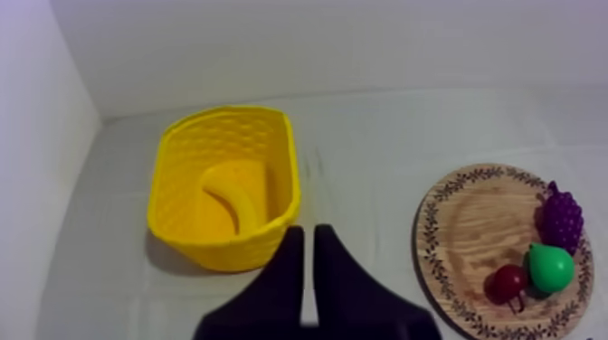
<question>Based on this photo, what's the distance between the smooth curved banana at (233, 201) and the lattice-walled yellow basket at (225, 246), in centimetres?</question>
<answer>16.0 cm.</answer>
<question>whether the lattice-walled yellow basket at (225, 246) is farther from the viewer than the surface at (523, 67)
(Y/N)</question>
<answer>N.</answer>
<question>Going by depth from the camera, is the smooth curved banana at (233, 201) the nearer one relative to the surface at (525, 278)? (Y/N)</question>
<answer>N.</answer>
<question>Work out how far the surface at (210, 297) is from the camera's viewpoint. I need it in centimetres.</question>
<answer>43.7 cm.</answer>
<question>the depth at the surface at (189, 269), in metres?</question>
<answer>0.464 m.</answer>
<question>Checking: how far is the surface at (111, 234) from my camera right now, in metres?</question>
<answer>0.498 m.</answer>
